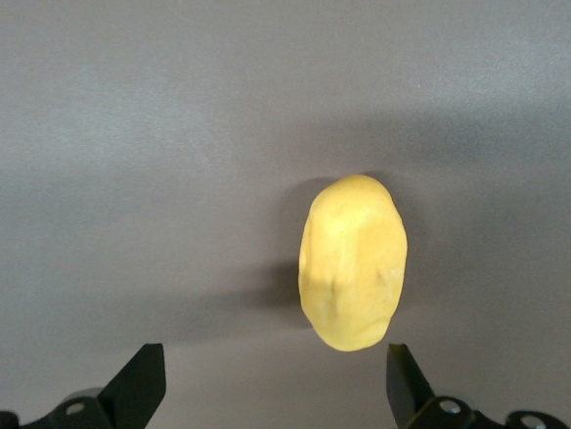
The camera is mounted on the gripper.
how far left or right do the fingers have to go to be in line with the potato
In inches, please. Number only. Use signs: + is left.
-1.4
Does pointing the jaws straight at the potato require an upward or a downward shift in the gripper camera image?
up
